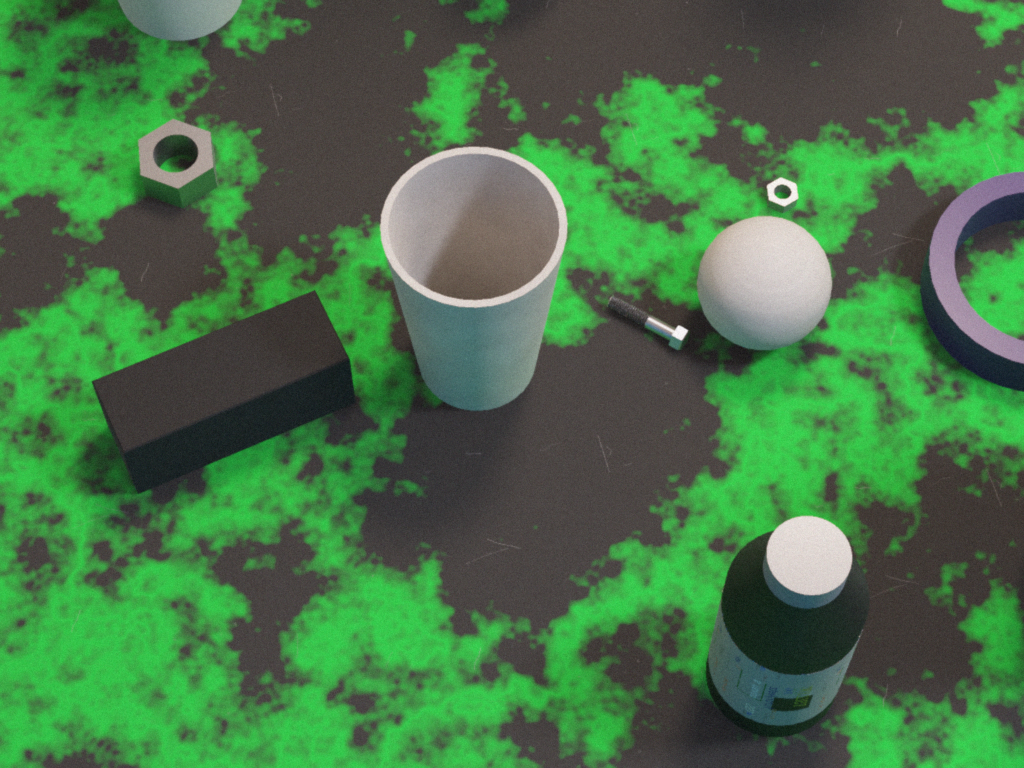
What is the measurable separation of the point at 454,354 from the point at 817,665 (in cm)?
19.4

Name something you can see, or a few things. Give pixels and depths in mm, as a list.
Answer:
- bottle (786, 628): 795 mm
- ball (764, 283): 912 mm

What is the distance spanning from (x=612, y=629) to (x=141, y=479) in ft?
0.67

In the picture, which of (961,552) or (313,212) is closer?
(961,552)

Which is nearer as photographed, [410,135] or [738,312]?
[738,312]

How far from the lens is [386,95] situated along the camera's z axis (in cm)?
101.7

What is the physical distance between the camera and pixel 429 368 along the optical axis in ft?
3.02

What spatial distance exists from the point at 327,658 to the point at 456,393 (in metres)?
0.12

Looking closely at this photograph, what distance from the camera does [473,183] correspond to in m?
0.89

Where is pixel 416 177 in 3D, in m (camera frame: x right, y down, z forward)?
(-0.038, -0.081, 0.870)

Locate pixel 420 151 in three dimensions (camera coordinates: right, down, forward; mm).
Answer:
(-41, -105, 1004)

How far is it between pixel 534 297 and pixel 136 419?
0.566 feet

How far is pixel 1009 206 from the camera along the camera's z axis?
0.97 metres

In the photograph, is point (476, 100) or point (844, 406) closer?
point (844, 406)

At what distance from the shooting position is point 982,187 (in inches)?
38.07

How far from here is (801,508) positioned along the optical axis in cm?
92.4

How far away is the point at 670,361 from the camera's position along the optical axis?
95.5cm

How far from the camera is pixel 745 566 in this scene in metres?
0.81
